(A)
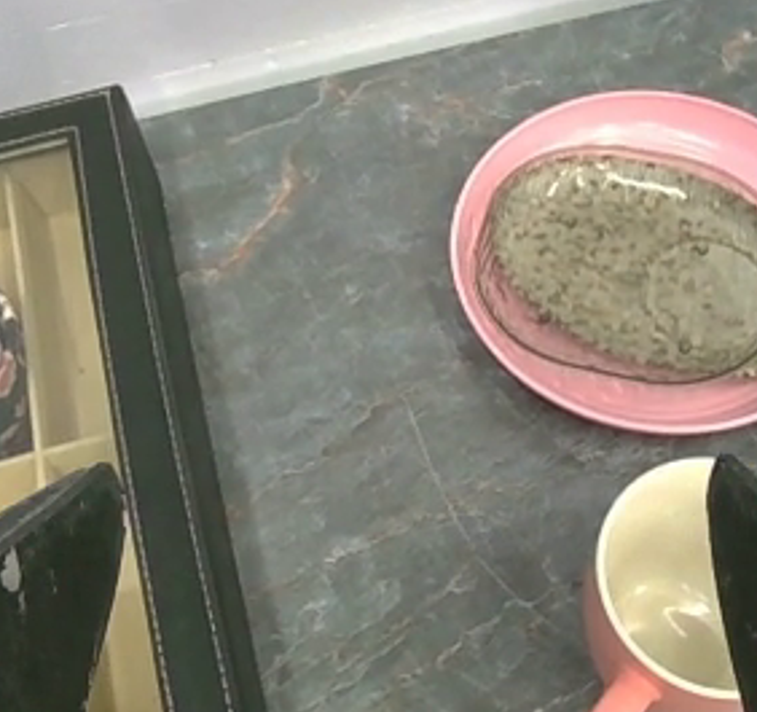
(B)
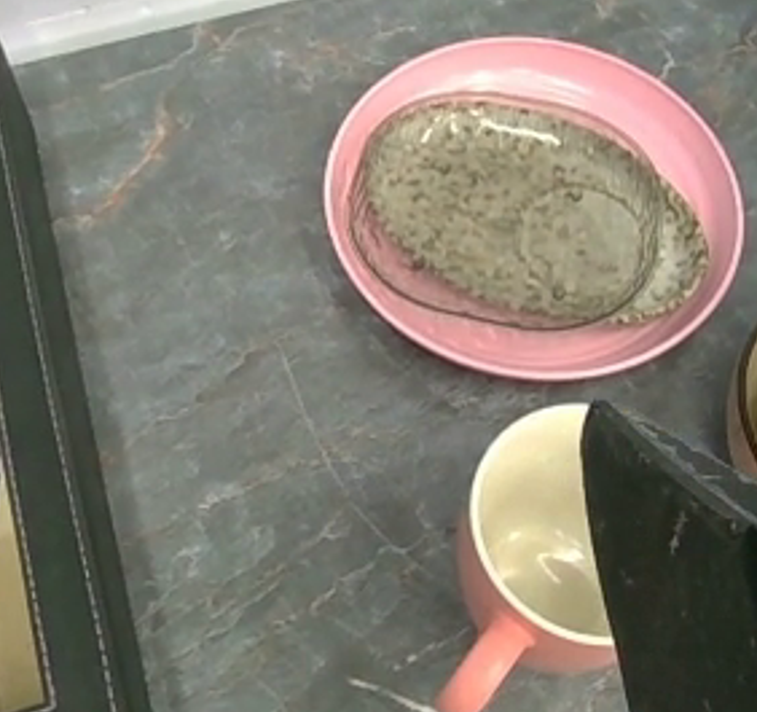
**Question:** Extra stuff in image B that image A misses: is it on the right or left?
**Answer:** right

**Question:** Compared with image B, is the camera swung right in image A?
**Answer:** no

